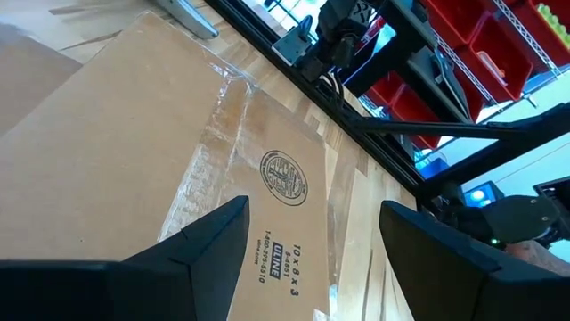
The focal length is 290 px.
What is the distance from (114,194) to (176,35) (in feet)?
0.533

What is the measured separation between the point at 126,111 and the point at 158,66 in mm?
56

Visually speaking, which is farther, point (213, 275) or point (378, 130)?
point (378, 130)

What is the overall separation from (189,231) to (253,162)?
0.535 feet

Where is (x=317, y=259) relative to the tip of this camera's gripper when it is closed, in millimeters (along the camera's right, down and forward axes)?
(14, 58, 122)

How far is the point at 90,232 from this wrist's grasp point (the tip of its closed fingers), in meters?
0.108

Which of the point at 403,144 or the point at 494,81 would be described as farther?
the point at 494,81

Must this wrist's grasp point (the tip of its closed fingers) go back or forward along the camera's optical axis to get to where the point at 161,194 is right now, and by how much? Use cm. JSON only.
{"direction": "forward", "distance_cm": 6.0}

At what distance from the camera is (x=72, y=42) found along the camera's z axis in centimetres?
29.1

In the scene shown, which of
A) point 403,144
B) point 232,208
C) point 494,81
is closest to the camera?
point 232,208

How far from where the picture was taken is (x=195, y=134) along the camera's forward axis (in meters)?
0.210

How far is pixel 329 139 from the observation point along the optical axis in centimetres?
53.1

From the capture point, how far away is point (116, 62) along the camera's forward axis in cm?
19.6

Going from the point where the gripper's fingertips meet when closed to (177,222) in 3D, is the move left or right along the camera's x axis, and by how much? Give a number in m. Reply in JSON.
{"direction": "left", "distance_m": 0.074}

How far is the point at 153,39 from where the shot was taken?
0.753 feet

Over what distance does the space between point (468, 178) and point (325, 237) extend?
468mm

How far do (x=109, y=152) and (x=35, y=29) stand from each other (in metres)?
0.215

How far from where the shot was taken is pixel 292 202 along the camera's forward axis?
24.5cm

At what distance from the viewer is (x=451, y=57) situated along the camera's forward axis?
6.613 feet

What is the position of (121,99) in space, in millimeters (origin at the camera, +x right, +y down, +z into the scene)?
(-107, -41, 185)

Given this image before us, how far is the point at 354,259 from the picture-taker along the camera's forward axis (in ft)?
1.313

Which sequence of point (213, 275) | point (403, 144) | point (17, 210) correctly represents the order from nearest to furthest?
point (213, 275), point (17, 210), point (403, 144)

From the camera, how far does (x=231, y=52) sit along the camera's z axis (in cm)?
47.5

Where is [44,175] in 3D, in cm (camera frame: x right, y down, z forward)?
(-11.6, 0.6, 13.7)

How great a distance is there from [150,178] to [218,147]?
6.1 centimetres

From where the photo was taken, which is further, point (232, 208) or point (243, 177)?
point (243, 177)

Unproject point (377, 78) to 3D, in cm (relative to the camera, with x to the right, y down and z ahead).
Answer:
(31.0, -29.1, 99.5)
